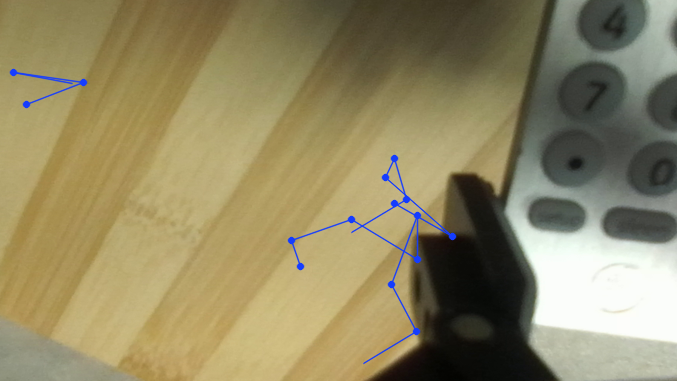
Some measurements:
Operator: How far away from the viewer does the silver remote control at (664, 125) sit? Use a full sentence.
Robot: From the lens, the silver remote control at (664, 125) is about 13.6 cm away.
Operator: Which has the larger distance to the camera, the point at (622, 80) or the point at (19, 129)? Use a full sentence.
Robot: Measured from the camera, the farther of the point at (622, 80) and the point at (19, 129) is the point at (19, 129).
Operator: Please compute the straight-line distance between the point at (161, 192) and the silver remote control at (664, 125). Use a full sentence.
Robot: The segment joining the point at (161, 192) and the silver remote control at (664, 125) has a length of 12.1 cm.
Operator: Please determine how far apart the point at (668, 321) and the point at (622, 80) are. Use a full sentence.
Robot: A string stretched from the point at (668, 321) to the point at (622, 80) would measure 4.6 cm.
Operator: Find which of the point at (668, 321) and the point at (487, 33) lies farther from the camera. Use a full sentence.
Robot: When the point at (668, 321) and the point at (487, 33) are compared by camera distance, the farther is the point at (487, 33).
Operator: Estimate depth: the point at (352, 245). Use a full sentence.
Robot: Measured from the camera, the point at (352, 245) is 21.3 cm away.
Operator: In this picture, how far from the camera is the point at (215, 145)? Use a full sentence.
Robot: The estimated depth of the point at (215, 145) from the camera is 19.7 cm.
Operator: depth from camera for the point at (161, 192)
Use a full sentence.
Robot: In camera coordinates, the point at (161, 192) has a depth of 20.5 cm.
